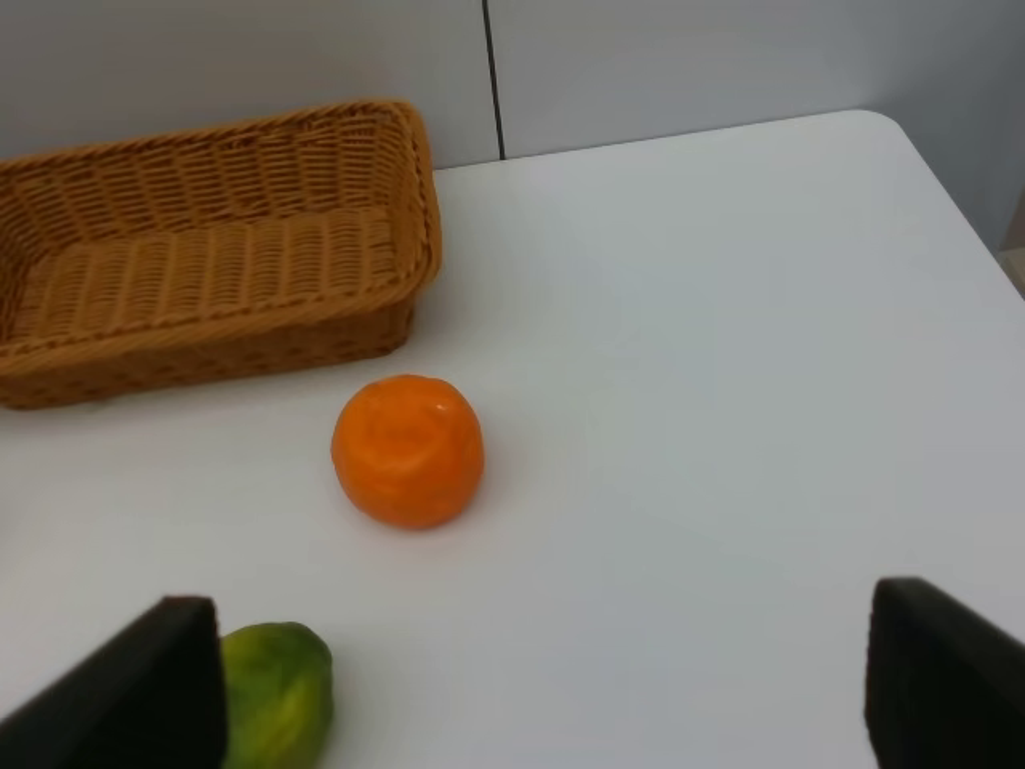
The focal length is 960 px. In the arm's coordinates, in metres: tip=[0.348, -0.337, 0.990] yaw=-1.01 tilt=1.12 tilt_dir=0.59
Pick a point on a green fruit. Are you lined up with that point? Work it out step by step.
Green fruit: at (276, 692)
Where the gripper would land, going straight down: below the image
Gap right in the image ~ -0.107 m
Gap up in the image ~ 0.103 m
Image right, in the arm's axes = (cos(yaw), sin(yaw)) = (cos(-1.01), sin(-1.01)) = (0.532, -0.847)
Image up, in the arm's axes = (-sin(yaw), cos(yaw)) = (0.847, 0.532)
Move = gap right * image right + gap up * image up = -0.107 * (0.532, -0.847) + 0.103 * (0.847, 0.532) = (0.030, 0.145) m
New position = tip + move = (0.348, -0.337) + (0.030, 0.145) = (0.378, -0.192) m
Distance to move = sqrt(0.030**2 + 0.145**2) = 0.148 m
Lined up (within 0.02 m)? 0.148 >= 0.02, so no
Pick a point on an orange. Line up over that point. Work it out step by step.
Orange: at (407, 450)
Where the gripper would land, going straight down: below the image
Gap right in the image ~ -0.066 m
Gap up in the image ~ 0.219 m
Image right, in the arm's axes = (cos(yaw), sin(yaw)) = (cos(-1.01), sin(-1.01)) = (0.532, -0.847)
Image up, in the arm's axes = (-sin(yaw), cos(yaw)) = (0.847, 0.532)
Move = gap right * image right + gap up * image up = -0.066 * (0.532, -0.847) + 0.219 * (0.847, 0.532) = (0.150, 0.172) m
New position = tip + move = (0.348, -0.337) + (0.150, 0.172) = (0.498, -0.165) m
Distance to move = sqrt(0.150**2 + 0.172**2) = 0.228 m
Lined up before the move (within 0.02 m)? 0.228 >= 0.02, so no
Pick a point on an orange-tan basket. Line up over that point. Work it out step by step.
Orange-tan basket: at (209, 345)
Where the gripper would land, going straight down: below the image
Gap right in the image ~ -0.178 m
Gap up in the image ~ 0.303 m
Image right, in the arm's axes = (cos(yaw), sin(yaw)) = (cos(-1.01), sin(-1.01)) = (0.532, -0.847)
Image up, in the arm's axes = (-sin(yaw), cos(yaw)) = (0.847, 0.532)
Move = gap right * image right + gap up * image up = -0.178 * (0.532, -0.847) + 0.303 * (0.847, 0.532) = (0.162, 0.312) m
New position = tip + move = (0.348, -0.337) + (0.162, 0.312) = (0.510, -0.025) m
Distance to move = sqrt(0.162**2 + 0.312**2) = 0.352 m
Lined up before the move (within 0.02 m)? 0.352 >= 0.02, so no
